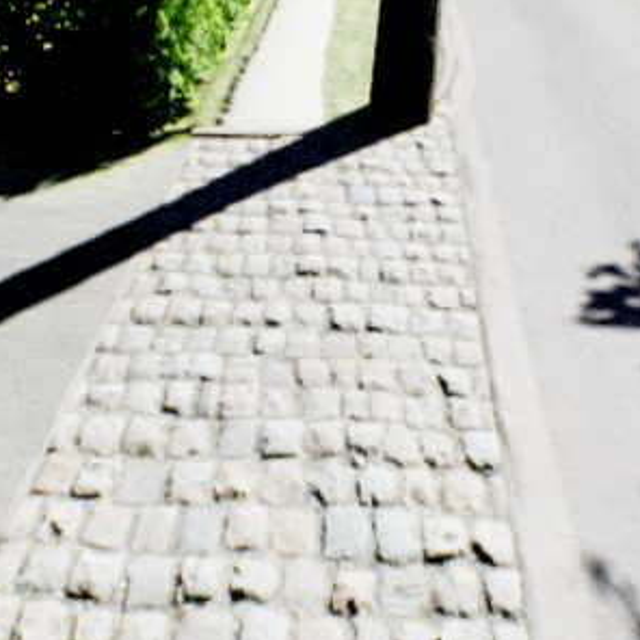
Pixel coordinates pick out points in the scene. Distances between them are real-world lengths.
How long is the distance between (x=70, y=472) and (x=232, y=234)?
3027 millimetres

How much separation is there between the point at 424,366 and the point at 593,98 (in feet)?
21.9

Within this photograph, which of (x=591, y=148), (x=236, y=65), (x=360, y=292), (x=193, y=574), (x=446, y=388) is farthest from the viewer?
(x=236, y=65)

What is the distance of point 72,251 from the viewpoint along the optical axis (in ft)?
22.4

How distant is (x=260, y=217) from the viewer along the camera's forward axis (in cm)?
729

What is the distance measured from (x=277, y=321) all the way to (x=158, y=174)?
307 centimetres

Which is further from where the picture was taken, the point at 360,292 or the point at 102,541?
the point at 360,292

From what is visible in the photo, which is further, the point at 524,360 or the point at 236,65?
the point at 236,65

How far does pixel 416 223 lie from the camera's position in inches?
286

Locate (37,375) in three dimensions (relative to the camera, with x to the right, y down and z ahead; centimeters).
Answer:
(-221, 41, 555)

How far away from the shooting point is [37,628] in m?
4.04

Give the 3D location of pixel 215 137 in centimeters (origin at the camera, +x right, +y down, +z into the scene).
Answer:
(-133, -237, 875)

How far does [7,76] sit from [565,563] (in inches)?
290

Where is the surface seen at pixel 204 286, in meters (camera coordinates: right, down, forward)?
(-1.06, -0.33, 6.39)

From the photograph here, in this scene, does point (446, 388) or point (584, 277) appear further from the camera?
point (584, 277)

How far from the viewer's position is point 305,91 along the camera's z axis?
32.1 ft

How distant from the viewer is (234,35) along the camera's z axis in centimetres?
1187

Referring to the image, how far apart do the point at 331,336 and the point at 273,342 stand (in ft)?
1.61

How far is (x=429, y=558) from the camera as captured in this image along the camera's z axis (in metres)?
4.35

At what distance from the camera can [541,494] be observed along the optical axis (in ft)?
15.6

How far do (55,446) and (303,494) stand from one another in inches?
71.6

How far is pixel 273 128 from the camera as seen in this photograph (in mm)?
8836

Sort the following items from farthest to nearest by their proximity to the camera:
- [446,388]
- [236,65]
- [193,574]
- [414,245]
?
[236,65]
[414,245]
[446,388]
[193,574]
